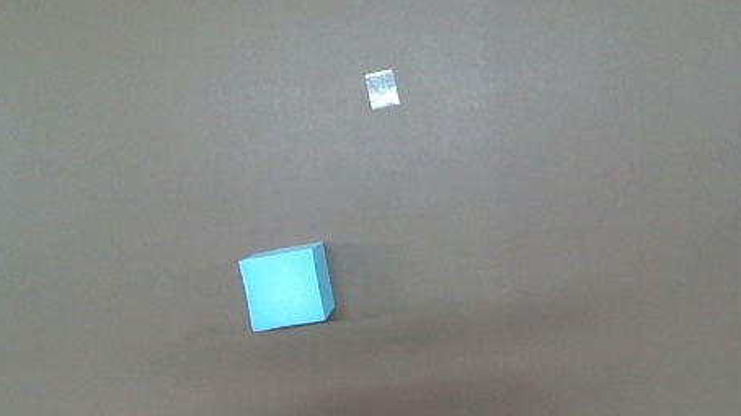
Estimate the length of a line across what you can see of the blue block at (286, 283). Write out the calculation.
True size: about 6.0 cm
Endpoints: (281, 250), (294, 324)
Apparent size = sqrt((294 - 281)^2 + (324 - 250)^2) = 75 px
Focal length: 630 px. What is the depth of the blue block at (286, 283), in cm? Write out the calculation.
Depth = focal length * true size / apparent size = 630 * 6.0 / 75 = 50.4 cm
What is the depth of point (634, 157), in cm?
54.4
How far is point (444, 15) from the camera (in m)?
0.530
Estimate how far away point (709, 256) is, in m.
0.555
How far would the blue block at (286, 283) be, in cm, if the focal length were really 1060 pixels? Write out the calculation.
Depth = focal length * true size / apparent size = 1060 * 6.0 / 75 = 84.8 cm
